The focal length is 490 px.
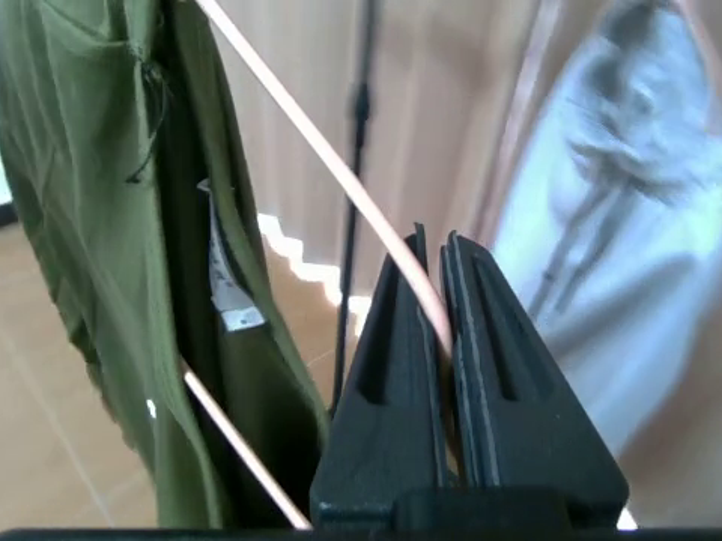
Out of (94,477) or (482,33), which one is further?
(94,477)

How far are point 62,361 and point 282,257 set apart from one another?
0.654 metres

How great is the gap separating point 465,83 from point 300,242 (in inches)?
32.29

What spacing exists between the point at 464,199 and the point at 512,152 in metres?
0.147

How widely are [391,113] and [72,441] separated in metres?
1.014

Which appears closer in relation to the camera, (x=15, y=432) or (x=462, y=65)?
(x=462, y=65)

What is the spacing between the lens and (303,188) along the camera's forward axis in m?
1.340

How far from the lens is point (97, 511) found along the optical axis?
1.040 m

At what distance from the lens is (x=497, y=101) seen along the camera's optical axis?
799mm

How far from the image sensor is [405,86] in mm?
904

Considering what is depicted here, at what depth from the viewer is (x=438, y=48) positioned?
2.666ft

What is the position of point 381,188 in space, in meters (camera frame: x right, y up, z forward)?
(0.047, 0.187, 1.106)

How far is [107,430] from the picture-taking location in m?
1.176

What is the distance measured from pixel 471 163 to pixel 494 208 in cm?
9.8

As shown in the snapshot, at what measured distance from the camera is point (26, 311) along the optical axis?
143.4 centimetres

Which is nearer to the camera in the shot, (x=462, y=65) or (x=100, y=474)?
(x=462, y=65)

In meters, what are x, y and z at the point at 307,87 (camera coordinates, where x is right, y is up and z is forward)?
(-0.115, 0.403, 1.085)

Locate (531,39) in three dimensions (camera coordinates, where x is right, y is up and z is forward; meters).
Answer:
(0.257, 0.349, 0.716)

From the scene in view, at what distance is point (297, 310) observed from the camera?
1.445 m

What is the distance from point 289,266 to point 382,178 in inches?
23.58

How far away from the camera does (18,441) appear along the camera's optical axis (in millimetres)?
1156
